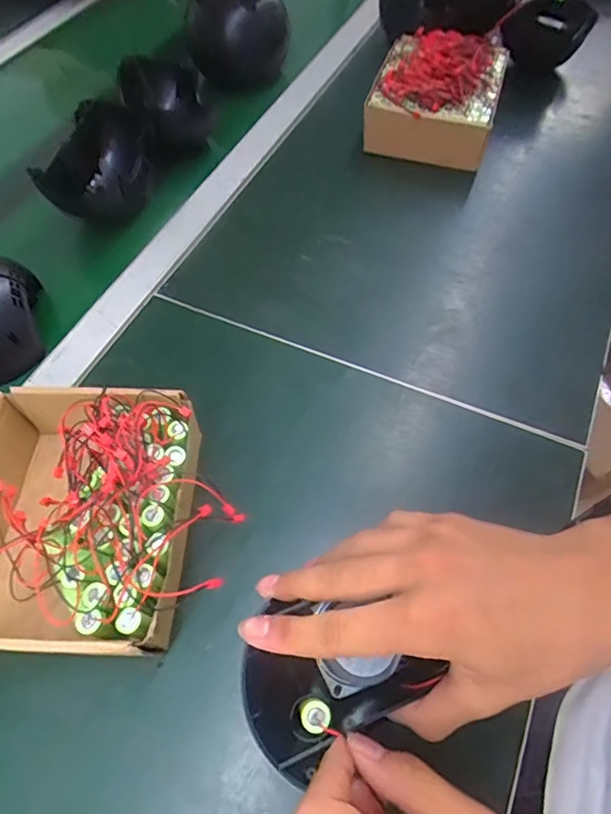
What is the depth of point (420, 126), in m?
0.579
